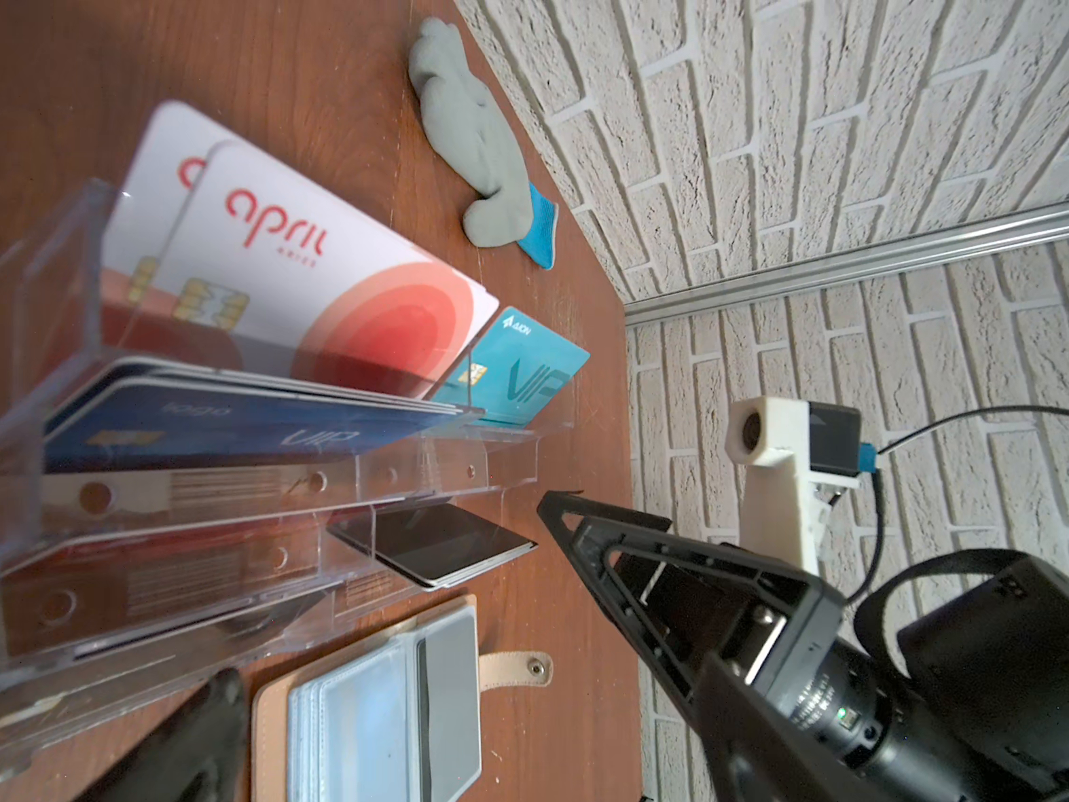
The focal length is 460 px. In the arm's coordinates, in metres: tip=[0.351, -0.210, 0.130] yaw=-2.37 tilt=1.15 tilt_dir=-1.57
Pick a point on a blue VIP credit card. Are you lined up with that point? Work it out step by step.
Blue VIP credit card: pixel (147, 422)
Where the gripper would land, going straight down: (171, 635)
Gap right in the picture: about -0.052 m
Gap up in the picture: about 0.046 m
Picture right, in the arm's axes = (cos(yaw), sin(yaw)) = (cos(-2.37), sin(-2.37)) = (-0.717, -0.697)
Picture up, in the arm's axes = (-sin(yaw), cos(yaw)) = (0.697, -0.717)
Move = gap right * picture right + gap up * picture up = -0.052 * (-0.717, -0.697) + 0.046 * (0.697, -0.717) = (0.069, 0.003) m
New position = tip + move = (0.351, -0.210) + (0.069, 0.003) = (0.420, -0.207) m
Distance to move = sqrt(0.069^2 + 0.003^2) = 0.069 m
Lined up (within 0.02 m)? 0.069 >= 0.02, so no
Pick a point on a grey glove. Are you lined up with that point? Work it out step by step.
Grey glove: pixel (464, 123)
Where the gripper would land, going straight down: (171, 635)
Gap right in the picture: about 0.132 m
Gap up in the picture: about 0.297 m
Picture right, in the arm's axes = (cos(yaw), sin(yaw)) = (cos(-2.37), sin(-2.37)) = (-0.717, -0.697)
Picture up, in the arm's axes = (-sin(yaw), cos(yaw)) = (0.697, -0.717)
Move = gap right * picture right + gap up * picture up = 0.132 * (-0.717, -0.697) + 0.297 * (0.697, -0.717) = (0.112, -0.305) m
New position = tip + move = (0.351, -0.210) + (0.112, -0.305) = (0.463, -0.515) m
Distance to move = sqrt(0.112^2 + (-0.305)^2) = 0.325 m
Lined up (within 0.02 m)? 0.325 >= 0.02, so no
